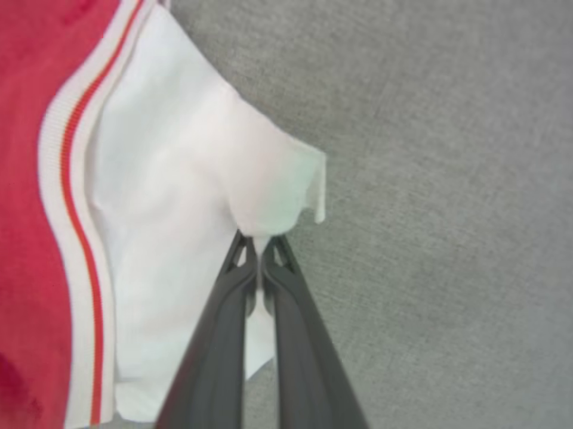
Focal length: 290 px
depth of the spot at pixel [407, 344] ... 0.147 m
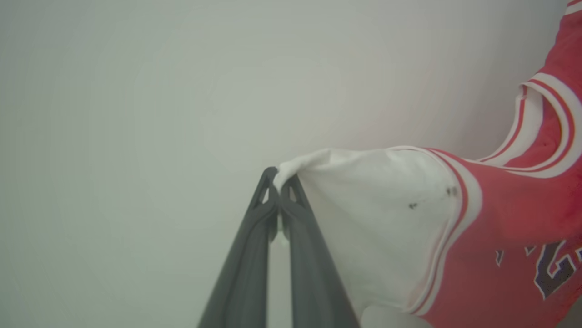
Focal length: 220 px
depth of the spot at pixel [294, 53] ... 0.270 m
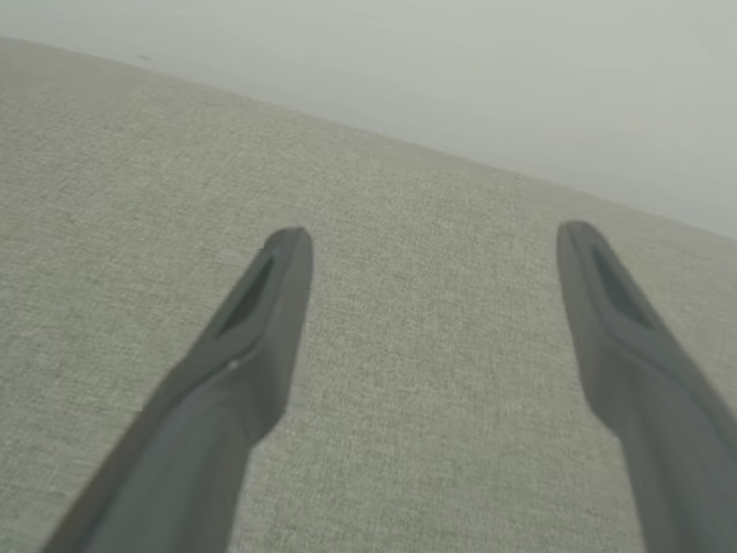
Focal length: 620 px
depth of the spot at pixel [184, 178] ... 0.361 m
